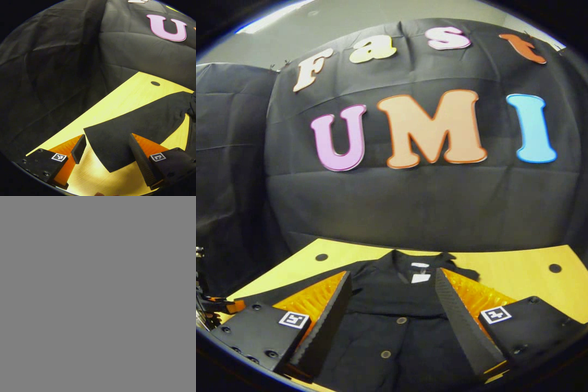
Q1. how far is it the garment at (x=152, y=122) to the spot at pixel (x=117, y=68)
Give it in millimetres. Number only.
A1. 556

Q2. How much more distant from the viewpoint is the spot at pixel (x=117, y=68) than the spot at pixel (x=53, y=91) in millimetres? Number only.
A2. 183

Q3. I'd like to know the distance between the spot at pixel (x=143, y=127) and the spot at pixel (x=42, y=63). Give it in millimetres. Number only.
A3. 477

